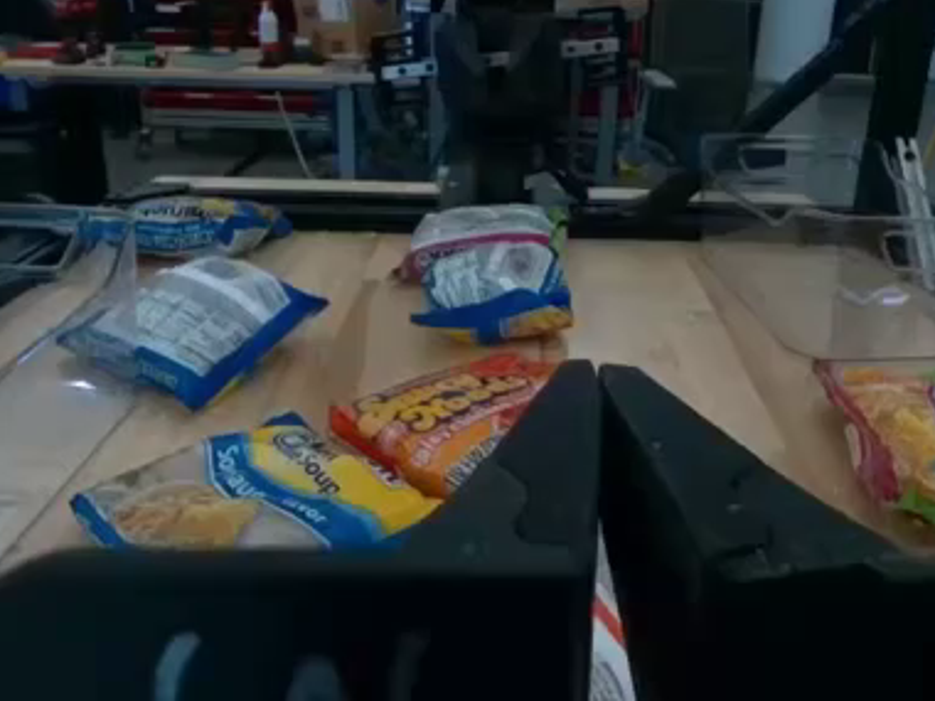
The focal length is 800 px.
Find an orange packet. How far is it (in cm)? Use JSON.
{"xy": [426, 426], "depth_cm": 38.6}
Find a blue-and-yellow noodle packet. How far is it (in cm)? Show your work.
Location: (269, 488)
Edge pixels: (109, 480), (402, 480)
Span in pixels = 402 - 109 = 293 px
True span: about 13.3 cm
Depth = focal length * true span / span in pixels = 800 * 13.3 / 293 = 36.3 cm
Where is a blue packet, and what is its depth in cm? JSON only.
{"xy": [193, 330], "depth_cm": 47.5}
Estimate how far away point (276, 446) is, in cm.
36.7
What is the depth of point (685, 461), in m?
0.075
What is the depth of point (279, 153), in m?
4.099
